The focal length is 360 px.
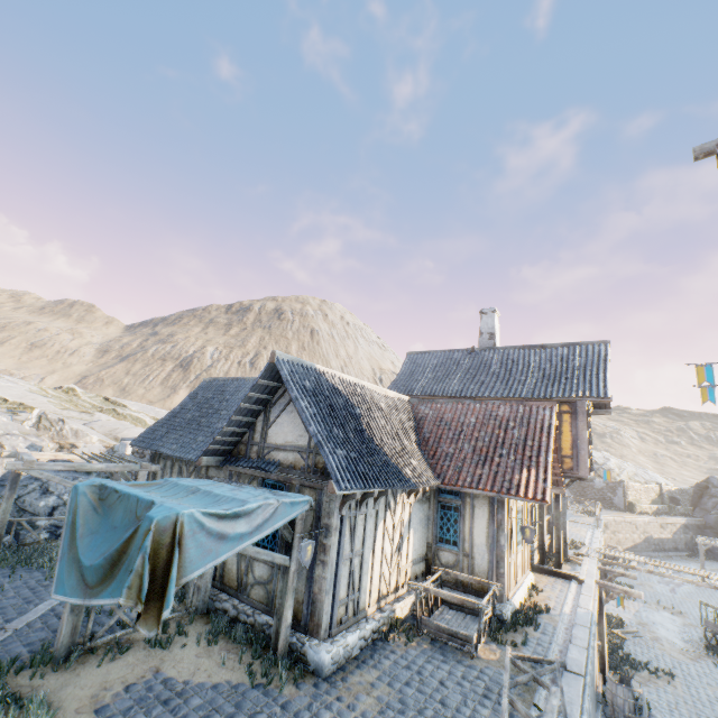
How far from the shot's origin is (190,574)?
550 centimetres

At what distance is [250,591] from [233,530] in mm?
3580

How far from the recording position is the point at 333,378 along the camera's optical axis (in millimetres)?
10922

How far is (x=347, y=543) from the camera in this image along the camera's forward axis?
8.09 m

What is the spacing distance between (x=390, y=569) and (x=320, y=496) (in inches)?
134

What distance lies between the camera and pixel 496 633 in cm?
916

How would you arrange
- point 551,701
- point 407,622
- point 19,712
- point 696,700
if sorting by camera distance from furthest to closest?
point 696,700, point 407,622, point 19,712, point 551,701

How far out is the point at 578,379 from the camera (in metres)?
15.4

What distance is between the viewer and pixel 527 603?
11.3 meters

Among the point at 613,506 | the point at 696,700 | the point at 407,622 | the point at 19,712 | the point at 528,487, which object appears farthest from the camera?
the point at 613,506

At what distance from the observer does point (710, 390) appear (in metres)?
9.54

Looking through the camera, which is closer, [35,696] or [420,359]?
[35,696]

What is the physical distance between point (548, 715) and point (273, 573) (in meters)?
5.77

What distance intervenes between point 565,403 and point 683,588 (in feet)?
73.6

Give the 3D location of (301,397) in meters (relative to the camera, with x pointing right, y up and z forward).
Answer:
(-1.41, -0.94, 8.75)

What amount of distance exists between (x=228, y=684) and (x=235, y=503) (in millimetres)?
3138

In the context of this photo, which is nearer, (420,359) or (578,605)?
(578,605)

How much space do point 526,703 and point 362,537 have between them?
13.7 feet

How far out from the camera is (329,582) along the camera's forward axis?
7.59 metres

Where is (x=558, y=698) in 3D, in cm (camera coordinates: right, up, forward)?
(280, -477, 505)

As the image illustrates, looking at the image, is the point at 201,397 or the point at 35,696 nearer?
the point at 35,696

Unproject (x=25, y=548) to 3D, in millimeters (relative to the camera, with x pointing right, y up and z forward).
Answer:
(-10365, -5870, 11148)

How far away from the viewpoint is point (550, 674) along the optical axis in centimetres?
761
